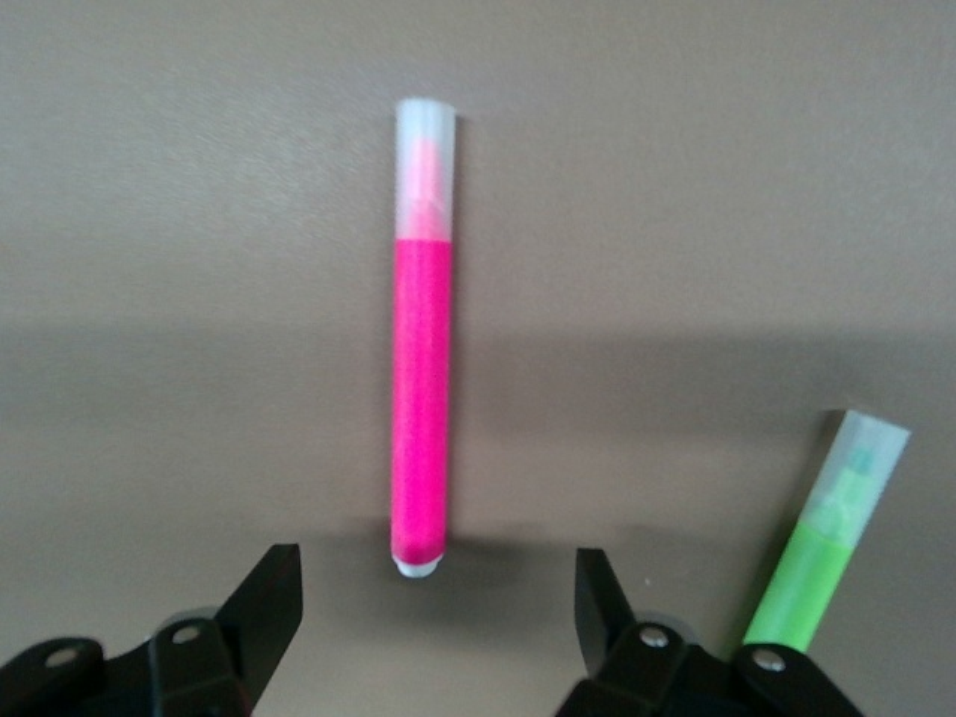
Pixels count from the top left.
Q1. To carry the magenta-pink pen @ x=426, y=120 over to the green pen @ x=868, y=447, should the arm head toward the left side of the frame?
(1) yes (2) no
A1. (2) no

Q2. After rotating the photo 90 degrees clockwise, is the magenta-pink pen @ x=426, y=120 higher or lower than the green pen @ x=868, y=447?
(1) higher (2) lower
A2. (1) higher

Q3. After applying np.flipud to the image, which would appear lower, the green pen @ x=868, y=447 or the magenta-pink pen @ x=426, y=120?
(1) the magenta-pink pen (2) the green pen
A3. (1) the magenta-pink pen

